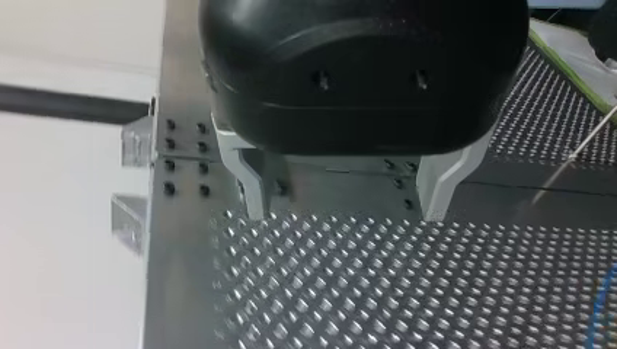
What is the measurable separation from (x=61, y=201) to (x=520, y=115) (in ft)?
2.141

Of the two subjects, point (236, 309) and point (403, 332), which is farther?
point (403, 332)

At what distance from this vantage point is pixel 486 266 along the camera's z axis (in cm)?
43.9

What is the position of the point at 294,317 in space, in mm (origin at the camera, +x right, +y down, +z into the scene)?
(-14, 98, 334)

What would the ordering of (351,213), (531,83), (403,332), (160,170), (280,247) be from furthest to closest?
(531,83) > (351,213) > (160,170) > (280,247) > (403,332)

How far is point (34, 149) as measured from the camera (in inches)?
16.48

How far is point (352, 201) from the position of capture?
17.65 inches

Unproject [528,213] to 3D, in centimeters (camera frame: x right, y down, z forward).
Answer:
(25.4, 2.9, 52.3)

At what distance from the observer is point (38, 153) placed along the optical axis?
0.415 meters

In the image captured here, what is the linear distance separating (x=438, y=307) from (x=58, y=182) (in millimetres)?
351

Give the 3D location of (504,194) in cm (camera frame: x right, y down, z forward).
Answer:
(23.1, 0.7, 53.7)

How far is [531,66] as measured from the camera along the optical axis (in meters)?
0.901

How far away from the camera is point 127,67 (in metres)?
0.546

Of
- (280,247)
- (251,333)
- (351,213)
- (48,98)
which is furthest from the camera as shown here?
(48,98)

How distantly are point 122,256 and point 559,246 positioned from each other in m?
0.447

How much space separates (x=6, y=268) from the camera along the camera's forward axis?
1.058 feet

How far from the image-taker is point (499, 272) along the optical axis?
43.7cm

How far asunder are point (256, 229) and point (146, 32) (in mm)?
382

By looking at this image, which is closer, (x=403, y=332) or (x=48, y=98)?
(x=403, y=332)

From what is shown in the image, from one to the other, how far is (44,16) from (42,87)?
0.152 m

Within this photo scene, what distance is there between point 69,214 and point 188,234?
0.105 meters

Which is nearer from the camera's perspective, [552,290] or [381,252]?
[381,252]

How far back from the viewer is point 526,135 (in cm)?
66.7
